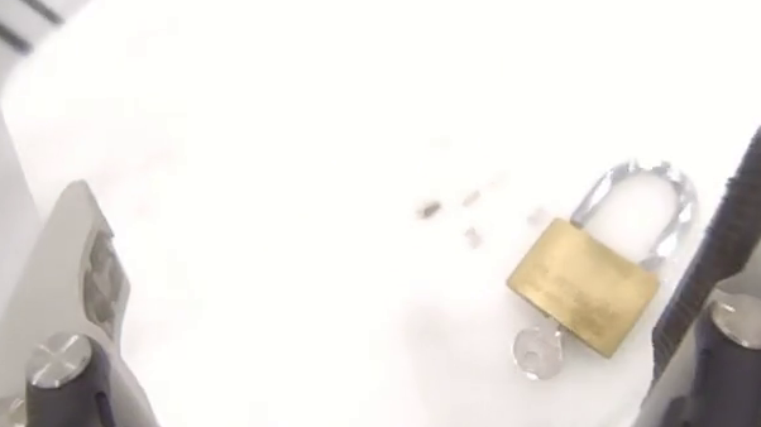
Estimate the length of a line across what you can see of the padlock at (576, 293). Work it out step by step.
Actual span ≈ 10.1 cm
Edges: (522, 368), (672, 164)
Span in pixels = sqrt((672 - 522)^2 + (368 - 164)^2) = 253 px
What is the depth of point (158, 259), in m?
0.314
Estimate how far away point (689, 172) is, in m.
0.240
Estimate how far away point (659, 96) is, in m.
0.258
